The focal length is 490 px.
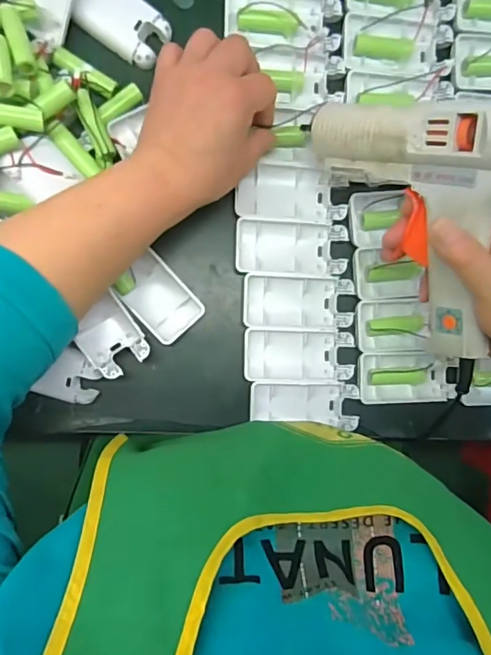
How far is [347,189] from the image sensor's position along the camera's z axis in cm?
42.4

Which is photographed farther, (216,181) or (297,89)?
(297,89)

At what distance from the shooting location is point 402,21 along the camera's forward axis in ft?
1.42

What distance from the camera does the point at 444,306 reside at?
346mm

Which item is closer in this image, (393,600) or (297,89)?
(393,600)

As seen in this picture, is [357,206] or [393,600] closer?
[393,600]

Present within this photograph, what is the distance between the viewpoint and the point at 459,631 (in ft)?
0.76

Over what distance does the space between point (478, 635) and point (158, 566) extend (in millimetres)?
162

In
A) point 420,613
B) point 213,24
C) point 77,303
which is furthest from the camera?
point 213,24

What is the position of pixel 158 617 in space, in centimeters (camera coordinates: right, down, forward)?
(-4.0, 13.4, 21.8)

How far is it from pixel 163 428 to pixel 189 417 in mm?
24

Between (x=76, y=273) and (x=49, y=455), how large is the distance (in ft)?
0.58

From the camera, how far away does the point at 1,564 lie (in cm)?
23.6

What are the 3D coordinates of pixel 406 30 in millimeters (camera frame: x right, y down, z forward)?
(137, -251, 436)

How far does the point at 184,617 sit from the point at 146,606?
19 mm

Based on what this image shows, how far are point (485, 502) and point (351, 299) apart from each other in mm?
890

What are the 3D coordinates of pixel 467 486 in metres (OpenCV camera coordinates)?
(0.510, 0.366, 1.089)

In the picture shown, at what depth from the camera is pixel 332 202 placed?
0.43 m

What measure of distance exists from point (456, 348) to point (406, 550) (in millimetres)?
149

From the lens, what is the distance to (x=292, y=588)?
0.25 metres

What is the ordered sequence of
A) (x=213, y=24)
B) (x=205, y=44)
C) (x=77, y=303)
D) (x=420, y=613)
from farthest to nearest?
(x=213, y=24)
(x=205, y=44)
(x=77, y=303)
(x=420, y=613)

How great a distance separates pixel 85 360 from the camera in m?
0.38

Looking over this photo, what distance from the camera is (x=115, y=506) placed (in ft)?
0.89
